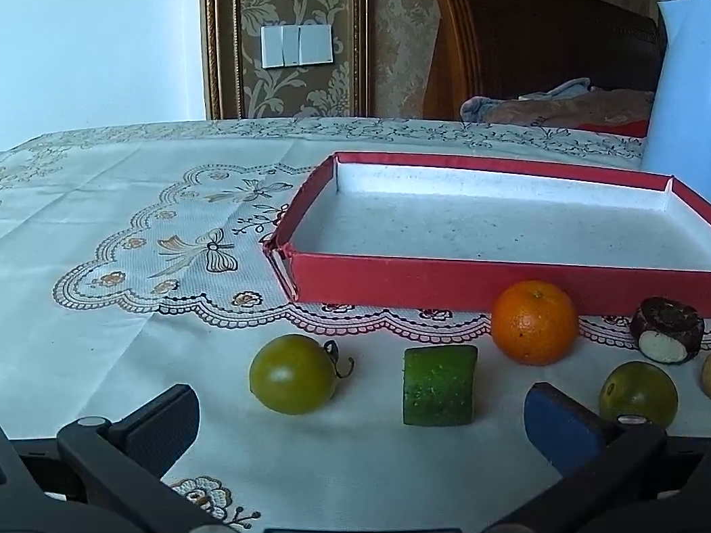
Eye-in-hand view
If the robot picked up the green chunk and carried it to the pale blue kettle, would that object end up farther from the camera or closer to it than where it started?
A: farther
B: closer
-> A
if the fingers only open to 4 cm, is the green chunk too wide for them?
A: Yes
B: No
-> B
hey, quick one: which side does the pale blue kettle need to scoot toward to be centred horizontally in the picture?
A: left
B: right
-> A
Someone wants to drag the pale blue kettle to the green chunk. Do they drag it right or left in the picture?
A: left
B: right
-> A
